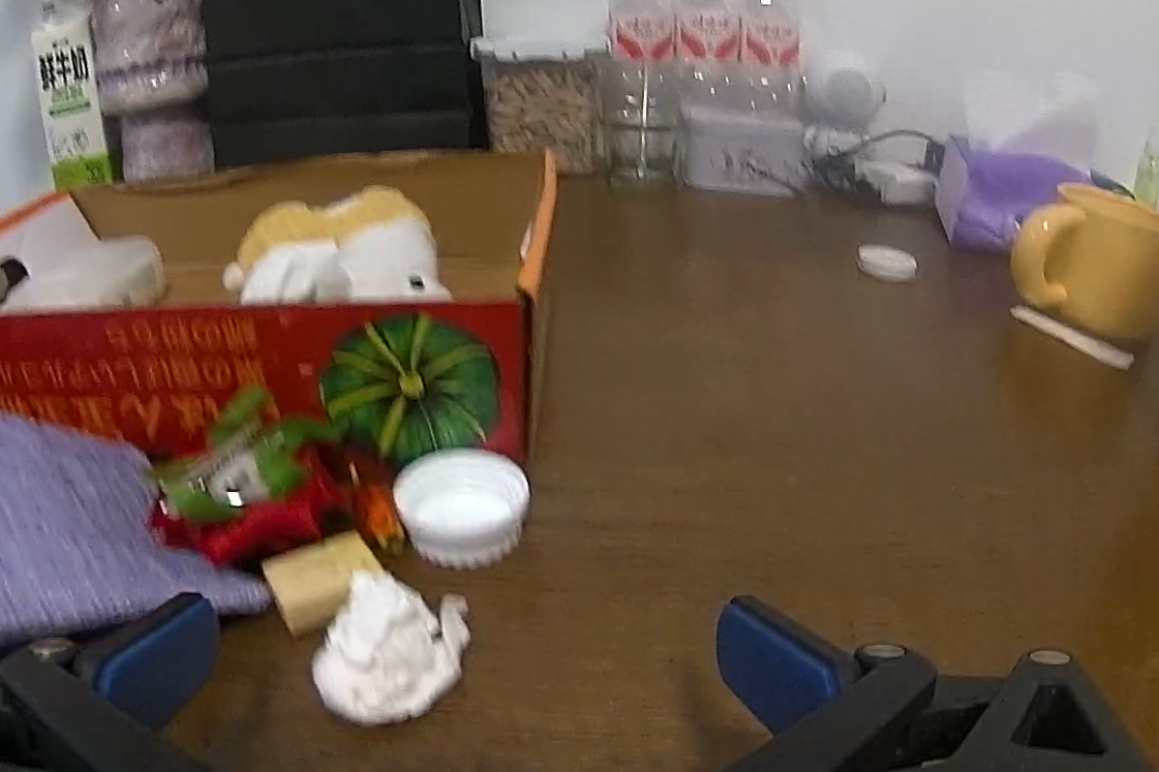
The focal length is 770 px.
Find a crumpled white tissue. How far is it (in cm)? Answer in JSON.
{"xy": [387, 650], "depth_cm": 18.8}
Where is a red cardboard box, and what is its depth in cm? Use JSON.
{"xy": [180, 356], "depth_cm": 25.2}
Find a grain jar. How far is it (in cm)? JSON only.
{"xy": [542, 97], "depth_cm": 63.6}
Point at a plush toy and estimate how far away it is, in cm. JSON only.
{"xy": [345, 252], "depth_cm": 34.9}
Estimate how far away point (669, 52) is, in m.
0.638
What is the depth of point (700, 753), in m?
0.171
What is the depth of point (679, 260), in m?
0.466
